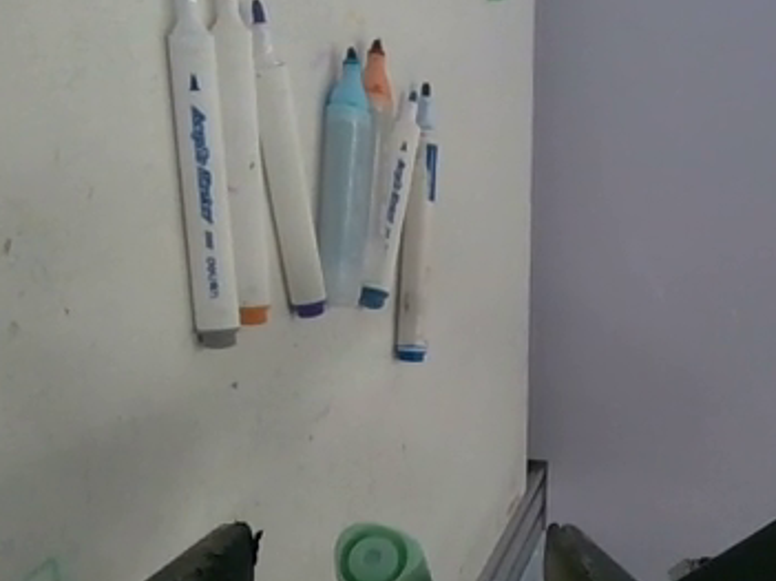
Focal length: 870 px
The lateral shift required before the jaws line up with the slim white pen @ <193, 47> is 0.06 meters left.
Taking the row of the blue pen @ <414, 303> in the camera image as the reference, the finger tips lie below it.
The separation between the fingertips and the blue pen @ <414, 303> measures 0.29 meters.
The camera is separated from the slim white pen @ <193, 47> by 0.24 meters.
